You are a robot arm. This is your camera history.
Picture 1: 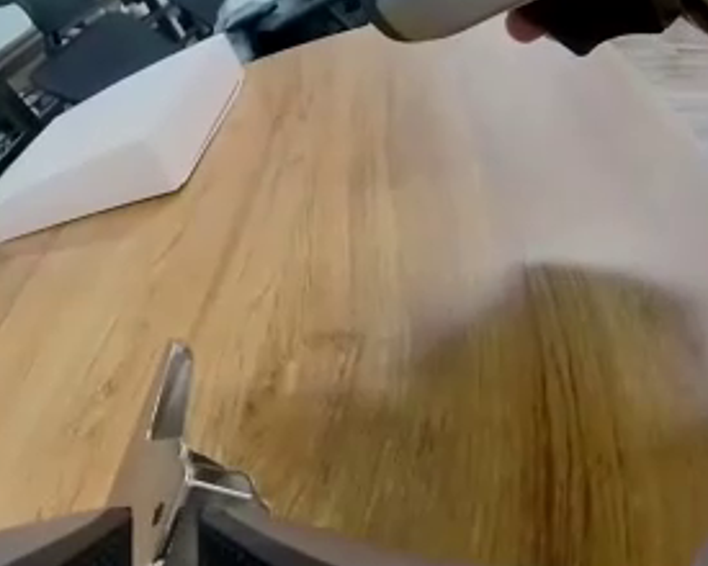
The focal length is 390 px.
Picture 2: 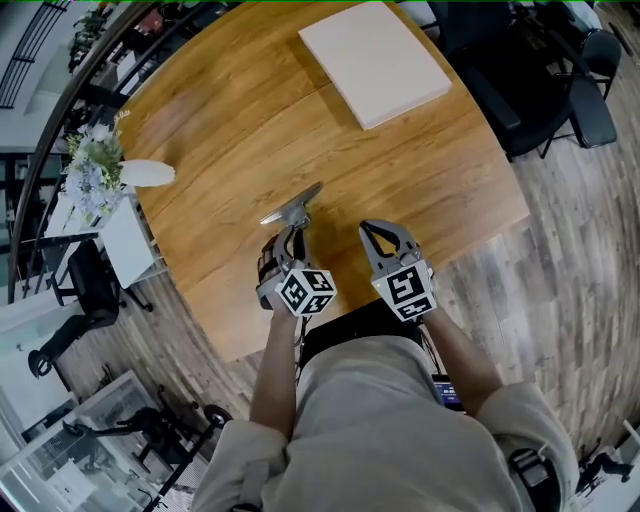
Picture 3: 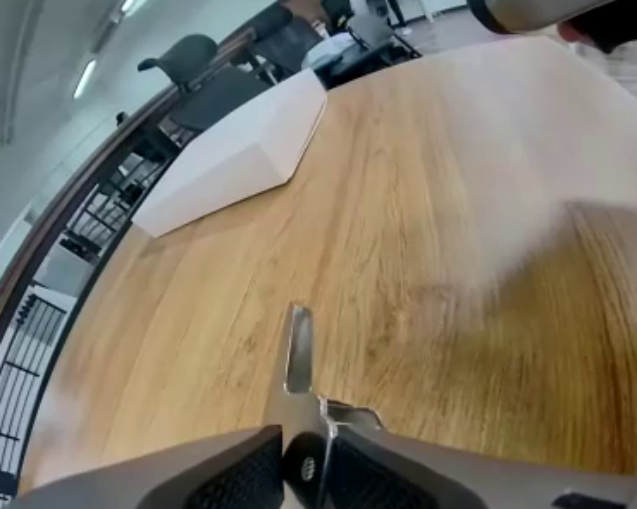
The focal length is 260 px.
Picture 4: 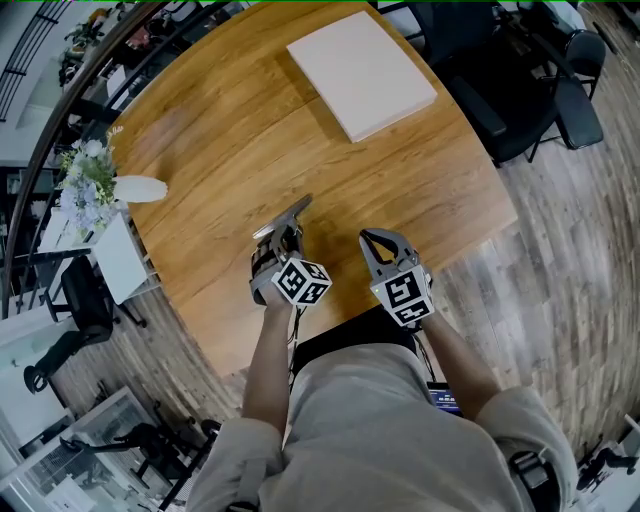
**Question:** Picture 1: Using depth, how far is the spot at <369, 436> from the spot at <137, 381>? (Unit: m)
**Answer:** The distance from the spot at <369, 436> to the spot at <137, 381> is 0.126 m.

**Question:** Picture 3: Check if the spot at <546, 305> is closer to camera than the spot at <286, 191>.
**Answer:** yes

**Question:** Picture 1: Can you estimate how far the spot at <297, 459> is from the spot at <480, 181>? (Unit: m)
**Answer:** A straight line from the spot at <480, 181> to the spot at <297, 459> would be 0.182 m long.

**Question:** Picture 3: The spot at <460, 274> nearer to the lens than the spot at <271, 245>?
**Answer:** yes

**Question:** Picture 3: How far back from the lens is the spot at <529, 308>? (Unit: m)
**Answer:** The estimated depth of the spot at <529, 308> from the camera is 0.107 m.

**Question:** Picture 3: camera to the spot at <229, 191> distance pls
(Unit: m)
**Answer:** The distance from the camera to the spot at <229, 191> is 0.310 m.

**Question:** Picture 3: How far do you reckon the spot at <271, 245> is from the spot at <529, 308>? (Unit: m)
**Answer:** The distance of the spot at <271, 245> from the spot at <529, 308> is about 0.198 m.

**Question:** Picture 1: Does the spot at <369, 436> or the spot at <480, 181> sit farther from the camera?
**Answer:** Of the two, the spot at <369, 436> and the spot at <480, 181>, the farther is the spot at <480, 181>.

